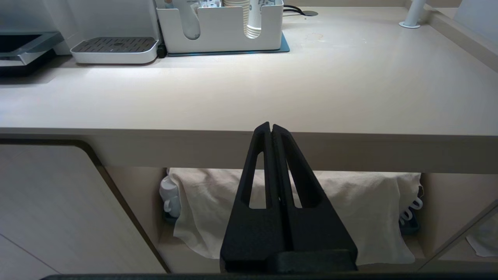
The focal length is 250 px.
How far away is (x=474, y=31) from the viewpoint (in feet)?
2.038

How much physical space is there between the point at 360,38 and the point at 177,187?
2.121 feet

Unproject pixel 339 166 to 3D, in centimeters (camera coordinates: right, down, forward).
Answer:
(16.0, 4.1, 44.7)

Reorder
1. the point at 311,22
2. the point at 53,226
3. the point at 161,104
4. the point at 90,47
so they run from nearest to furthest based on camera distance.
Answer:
the point at 161,104 < the point at 90,47 < the point at 53,226 < the point at 311,22

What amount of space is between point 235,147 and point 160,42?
363 millimetres

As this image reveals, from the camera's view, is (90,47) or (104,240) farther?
(104,240)

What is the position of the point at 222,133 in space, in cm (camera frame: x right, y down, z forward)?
(-4.2, -1.6, 40.4)

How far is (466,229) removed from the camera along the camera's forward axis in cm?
60.6

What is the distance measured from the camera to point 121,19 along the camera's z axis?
59.4 cm

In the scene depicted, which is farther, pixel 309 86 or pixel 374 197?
pixel 374 197

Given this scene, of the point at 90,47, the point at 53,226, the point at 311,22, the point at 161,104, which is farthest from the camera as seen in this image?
the point at 311,22

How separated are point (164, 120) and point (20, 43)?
39.6 cm

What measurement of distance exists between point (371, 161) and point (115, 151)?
452 mm

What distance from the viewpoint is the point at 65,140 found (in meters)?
0.439

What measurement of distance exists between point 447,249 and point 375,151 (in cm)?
50.8

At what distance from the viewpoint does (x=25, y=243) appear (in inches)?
28.86

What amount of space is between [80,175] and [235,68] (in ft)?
1.248

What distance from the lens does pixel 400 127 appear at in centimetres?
40.2

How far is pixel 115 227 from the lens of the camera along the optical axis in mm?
636

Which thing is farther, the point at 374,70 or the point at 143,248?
the point at 143,248

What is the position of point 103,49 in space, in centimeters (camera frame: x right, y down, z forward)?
(-32.9, -21.3, 57.2)

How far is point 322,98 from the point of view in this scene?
463mm

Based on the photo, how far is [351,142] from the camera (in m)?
0.404
